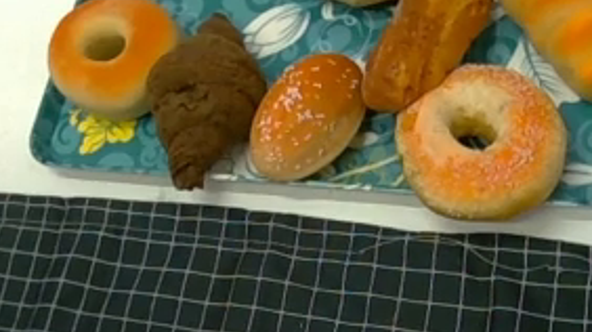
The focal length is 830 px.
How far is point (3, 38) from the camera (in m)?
0.617
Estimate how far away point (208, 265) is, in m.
0.492
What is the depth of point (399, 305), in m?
0.445
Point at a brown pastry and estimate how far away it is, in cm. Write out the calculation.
Pixel: (446, 7)
Edge pixels: (393, 21), (456, 66)
Apparent size = sqrt((456 - 393)^2 + (66 - 21)^2) = 77 px
Physical size: about 4.2 cm
Distance from the camera = focal length * physical size / apparent size = 830 * 4.2 / 77 = 45.3 cm
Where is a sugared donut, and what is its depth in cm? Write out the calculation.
Pixel: (492, 106)
Edge pixels: (421, 198), (547, 97)
Apparent size = sqrt((547 - 421)^2 + (198 - 97)^2) = 161 px
Physical size: about 8.2 cm
Distance from the camera = focal length * physical size / apparent size = 830 * 8.2 / 161 = 42.3 cm
